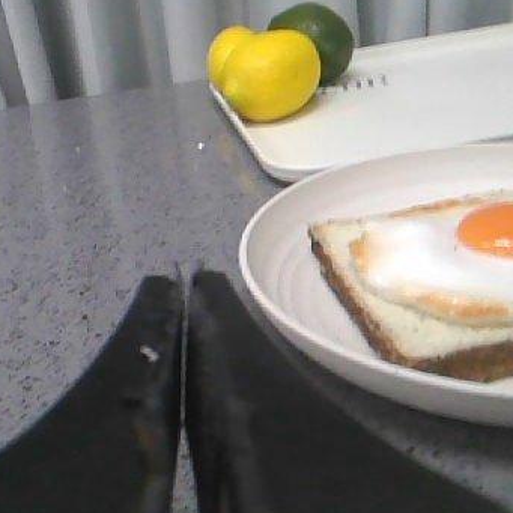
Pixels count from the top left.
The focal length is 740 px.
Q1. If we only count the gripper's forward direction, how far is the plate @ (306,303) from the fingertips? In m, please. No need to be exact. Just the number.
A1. 0.17

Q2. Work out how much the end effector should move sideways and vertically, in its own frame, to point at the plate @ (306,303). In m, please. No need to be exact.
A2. right 0.06 and down 0.09

